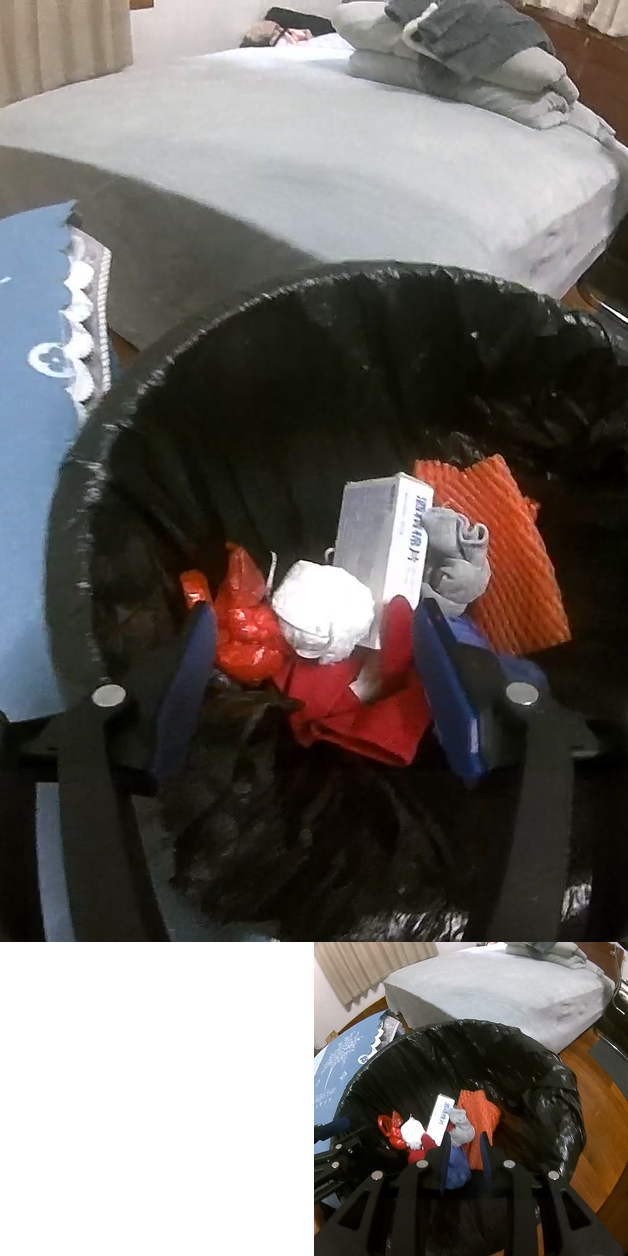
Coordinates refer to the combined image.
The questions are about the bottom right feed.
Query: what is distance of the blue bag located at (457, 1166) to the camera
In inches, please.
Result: 8.4
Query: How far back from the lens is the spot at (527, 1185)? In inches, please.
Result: 2.3
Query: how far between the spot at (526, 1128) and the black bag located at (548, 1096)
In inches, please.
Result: 1.6
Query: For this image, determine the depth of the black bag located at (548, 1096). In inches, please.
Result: 5.2
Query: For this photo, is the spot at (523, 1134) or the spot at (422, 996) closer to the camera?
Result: spot at (523, 1134)
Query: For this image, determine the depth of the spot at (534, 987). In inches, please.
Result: 14.6
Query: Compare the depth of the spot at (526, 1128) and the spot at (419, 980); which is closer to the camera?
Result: spot at (526, 1128)
